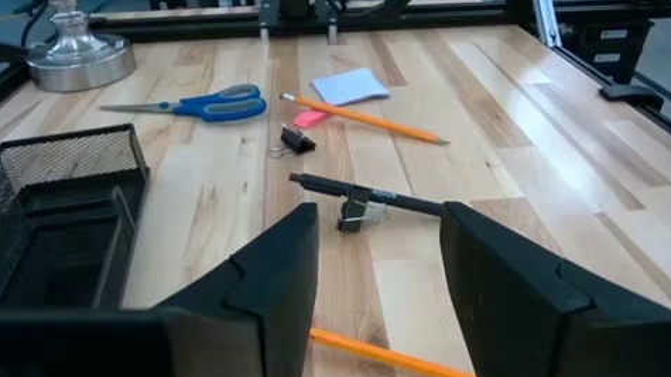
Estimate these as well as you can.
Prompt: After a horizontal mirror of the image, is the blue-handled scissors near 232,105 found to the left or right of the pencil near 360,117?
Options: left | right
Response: right

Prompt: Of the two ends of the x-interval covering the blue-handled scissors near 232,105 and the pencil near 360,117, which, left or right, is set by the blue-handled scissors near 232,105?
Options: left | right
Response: left

